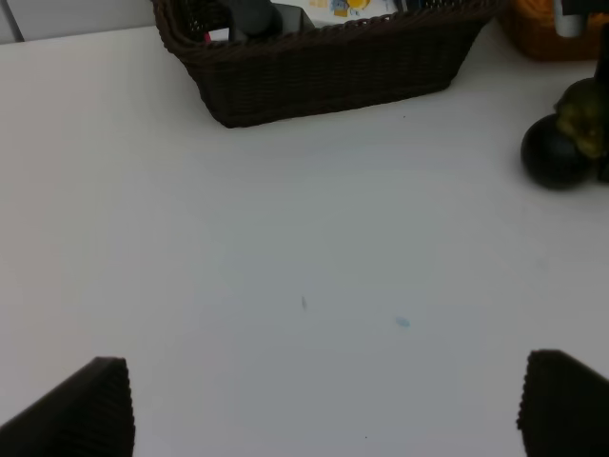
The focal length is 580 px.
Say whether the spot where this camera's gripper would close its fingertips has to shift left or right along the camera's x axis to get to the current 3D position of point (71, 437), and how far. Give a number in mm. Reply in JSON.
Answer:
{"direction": "left", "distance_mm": 43}

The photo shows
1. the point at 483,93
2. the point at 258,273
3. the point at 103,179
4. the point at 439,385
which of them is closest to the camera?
the point at 439,385

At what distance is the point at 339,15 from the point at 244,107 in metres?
0.146

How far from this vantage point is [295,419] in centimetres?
37.3

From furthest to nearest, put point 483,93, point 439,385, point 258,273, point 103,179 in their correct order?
point 483,93 → point 103,179 → point 258,273 → point 439,385

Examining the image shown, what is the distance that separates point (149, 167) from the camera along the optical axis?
0.502 metres

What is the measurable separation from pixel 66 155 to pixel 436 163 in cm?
32.4

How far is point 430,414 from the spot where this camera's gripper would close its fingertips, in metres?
0.276

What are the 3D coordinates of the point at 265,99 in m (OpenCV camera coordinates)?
(-0.039, -0.116, 0.504)

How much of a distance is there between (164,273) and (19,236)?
0.122 metres

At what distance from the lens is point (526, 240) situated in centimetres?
45.9

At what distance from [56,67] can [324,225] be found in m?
0.329

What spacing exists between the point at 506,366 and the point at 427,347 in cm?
5.3

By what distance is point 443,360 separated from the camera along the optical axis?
1.304 feet

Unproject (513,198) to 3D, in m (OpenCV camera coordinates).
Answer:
(0.170, -0.028, 0.484)

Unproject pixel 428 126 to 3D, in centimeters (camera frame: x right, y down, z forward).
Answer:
(11.0, -9.8, 53.5)

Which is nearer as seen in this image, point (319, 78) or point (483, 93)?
point (319, 78)

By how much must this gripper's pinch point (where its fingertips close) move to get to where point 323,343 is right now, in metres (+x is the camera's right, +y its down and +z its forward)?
(0.006, 0.048, 0.281)

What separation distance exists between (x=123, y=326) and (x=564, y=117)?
37.4 cm

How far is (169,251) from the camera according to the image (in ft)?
1.476

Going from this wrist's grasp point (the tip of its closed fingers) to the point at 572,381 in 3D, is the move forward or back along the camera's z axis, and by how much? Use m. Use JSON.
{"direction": "back", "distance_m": 0.021}

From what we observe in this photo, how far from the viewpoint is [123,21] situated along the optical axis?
614 mm

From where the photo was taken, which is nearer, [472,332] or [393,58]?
[472,332]

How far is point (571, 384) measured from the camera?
10.2 cm

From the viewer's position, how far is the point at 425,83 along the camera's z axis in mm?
538

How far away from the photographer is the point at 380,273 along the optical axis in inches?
17.31

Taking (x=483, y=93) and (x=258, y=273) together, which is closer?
(x=258, y=273)
